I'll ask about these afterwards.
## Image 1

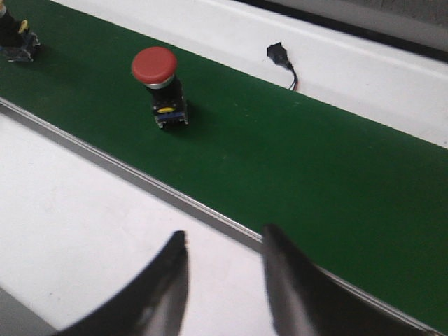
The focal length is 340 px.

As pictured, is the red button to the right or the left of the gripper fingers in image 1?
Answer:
left
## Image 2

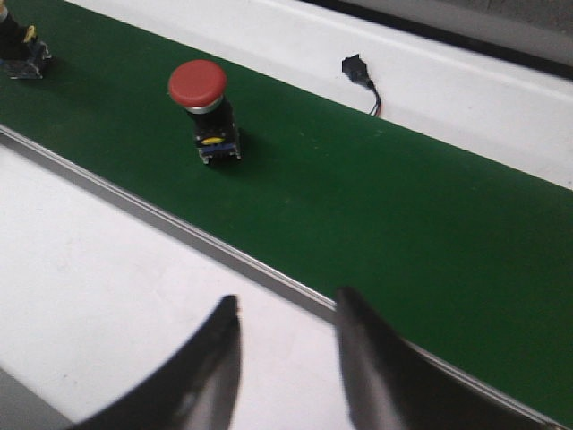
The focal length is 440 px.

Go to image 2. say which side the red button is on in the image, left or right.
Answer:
left
